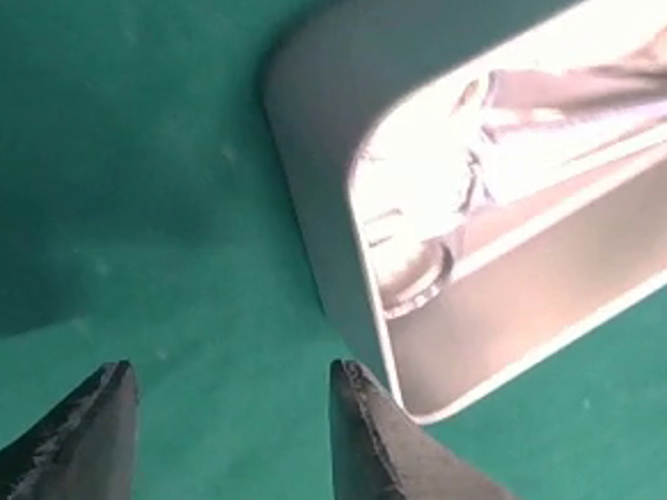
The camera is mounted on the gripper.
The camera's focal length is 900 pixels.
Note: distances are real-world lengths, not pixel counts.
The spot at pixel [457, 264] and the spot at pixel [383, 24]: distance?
Best guess: 3.1in.
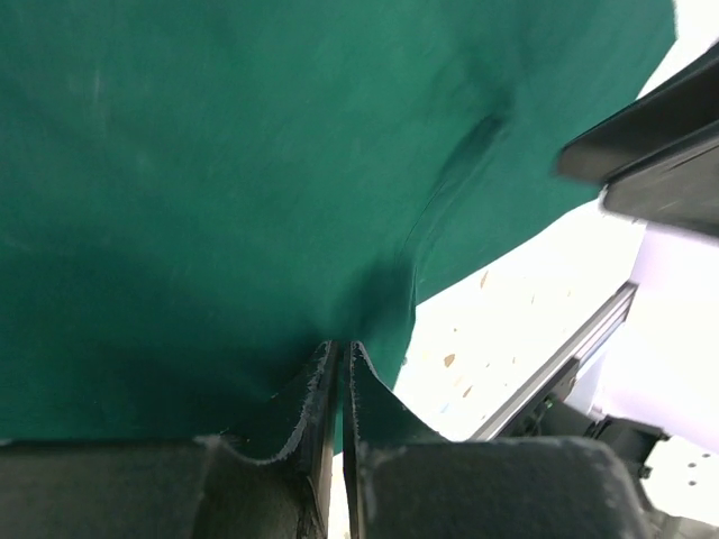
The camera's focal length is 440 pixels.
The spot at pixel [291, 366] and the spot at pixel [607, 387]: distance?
Best guess: 32.8in.
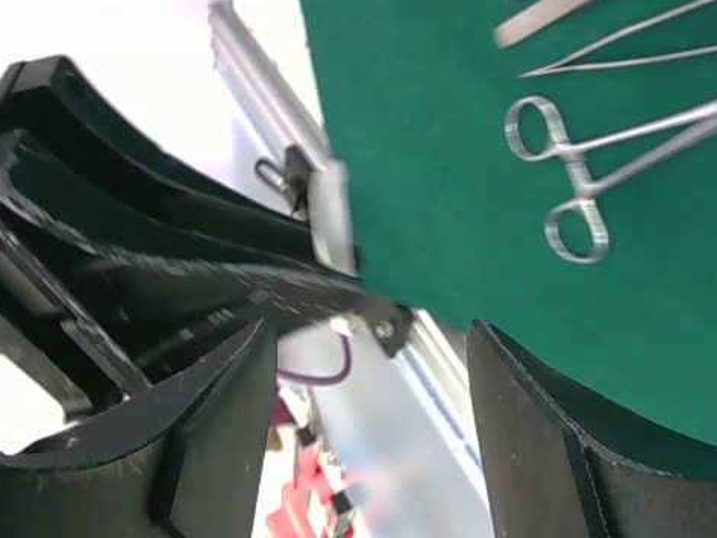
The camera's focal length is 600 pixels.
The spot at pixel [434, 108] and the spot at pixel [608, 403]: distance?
Best guess: 9.8in.
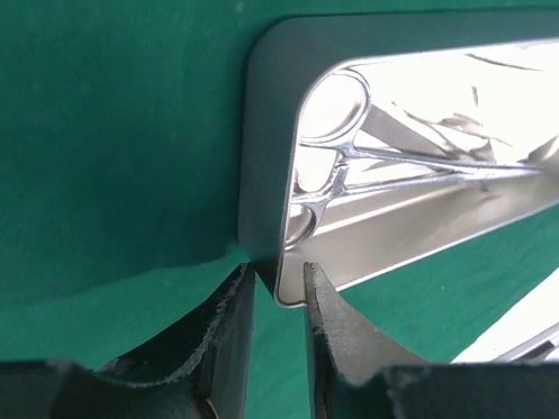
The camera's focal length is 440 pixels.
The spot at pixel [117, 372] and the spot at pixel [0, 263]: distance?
Best guess: 2.8in.
